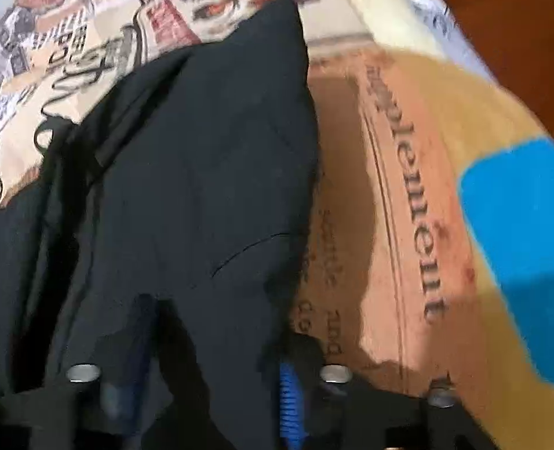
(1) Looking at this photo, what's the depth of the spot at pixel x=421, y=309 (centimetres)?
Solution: approximately 12.5 centimetres
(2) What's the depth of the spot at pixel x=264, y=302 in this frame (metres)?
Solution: approximately 0.103 metres
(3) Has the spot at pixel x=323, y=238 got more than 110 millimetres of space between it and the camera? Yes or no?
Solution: yes
